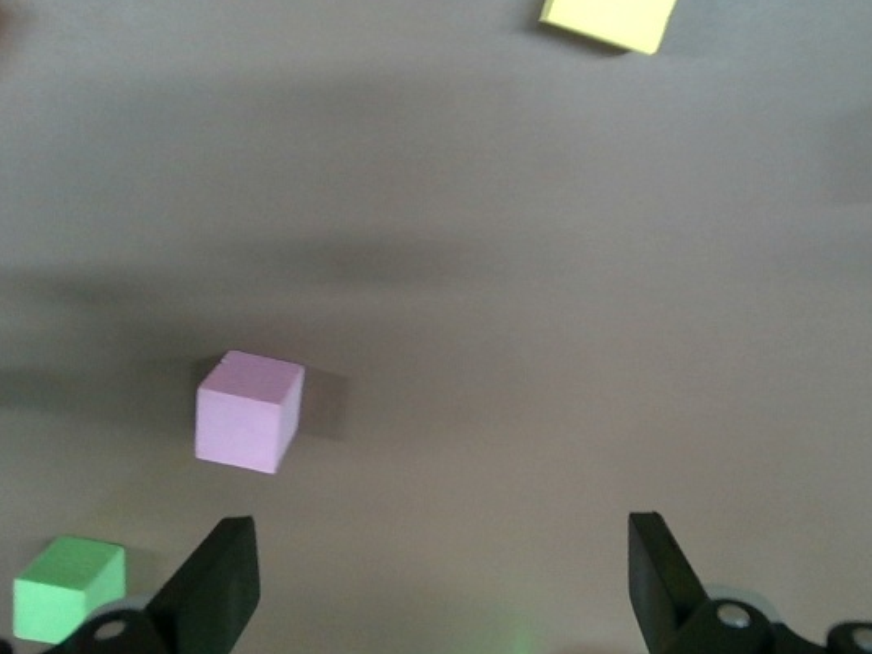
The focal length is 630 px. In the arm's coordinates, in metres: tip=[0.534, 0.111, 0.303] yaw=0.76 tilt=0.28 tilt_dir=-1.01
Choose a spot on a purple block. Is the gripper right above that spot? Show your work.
Purple block: at (246, 418)
Going straight down, the gripper lands at: (490, 213)
Gap right in the picture ≈ -0.170 m
Gap up in the picture ≈ -0.131 m
Picture right, in the arm's axes = (cos(yaw), sin(yaw)) = (cos(0.76), sin(0.76)) = (0.725, 0.689)
Picture up, in the arm's axes = (-sin(yaw), cos(yaw)) = (-0.689, 0.725)
Move = gap right · picture right + gap up · picture up = -0.170 · (0.725, 0.689) + (-0.131) · (-0.689, 0.725) = (-0.033, -0.212) m
Goal = tip + move = (0.534, 0.111) + (-0.033, -0.212) = (0.501, -0.101) m
Length of the move = √((-0.033)² + (-0.212)²) = 0.215 m
Lined up (within 0.02 m)? 0.215 ≥ 0.02, so no
